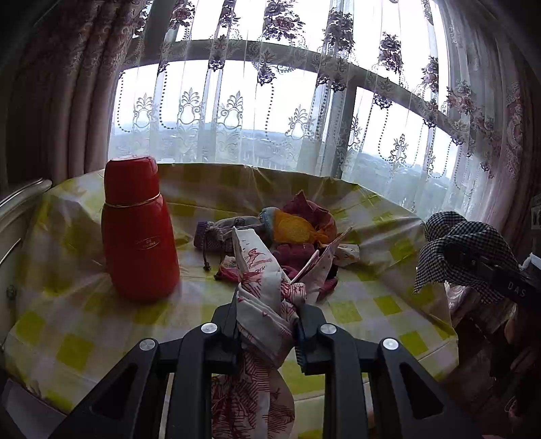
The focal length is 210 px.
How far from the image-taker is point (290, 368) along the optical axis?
0.230 meters

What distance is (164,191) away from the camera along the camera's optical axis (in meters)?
0.532

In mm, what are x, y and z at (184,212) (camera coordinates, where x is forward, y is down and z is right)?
(529, -20, -229)

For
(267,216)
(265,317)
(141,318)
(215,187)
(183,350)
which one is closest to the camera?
(183,350)

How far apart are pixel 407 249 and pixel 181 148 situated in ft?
2.296

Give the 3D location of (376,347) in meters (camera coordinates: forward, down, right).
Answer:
(0.067, 0.052, 0.044)

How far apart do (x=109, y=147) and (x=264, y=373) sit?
735 millimetres

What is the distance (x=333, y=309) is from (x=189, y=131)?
2.067 ft

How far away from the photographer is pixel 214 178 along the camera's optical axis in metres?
0.583

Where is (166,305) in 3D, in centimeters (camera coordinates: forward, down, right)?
(29.7, 14.0, -17.3)

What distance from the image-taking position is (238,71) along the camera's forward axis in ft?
1.761

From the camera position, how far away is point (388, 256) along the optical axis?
1.438 ft

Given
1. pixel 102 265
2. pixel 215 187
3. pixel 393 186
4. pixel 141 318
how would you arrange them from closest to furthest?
pixel 141 318 → pixel 102 265 → pixel 215 187 → pixel 393 186

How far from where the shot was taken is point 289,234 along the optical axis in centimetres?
48.3

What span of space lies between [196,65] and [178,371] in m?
0.719

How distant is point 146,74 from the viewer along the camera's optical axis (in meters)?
0.463

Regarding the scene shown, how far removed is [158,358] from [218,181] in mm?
561

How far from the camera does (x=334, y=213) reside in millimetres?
628

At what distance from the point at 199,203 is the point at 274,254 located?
0.262m

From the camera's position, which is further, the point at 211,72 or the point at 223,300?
the point at 211,72

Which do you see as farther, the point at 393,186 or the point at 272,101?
the point at 393,186

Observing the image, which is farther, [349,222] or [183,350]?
[349,222]

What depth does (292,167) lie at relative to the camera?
0.697m
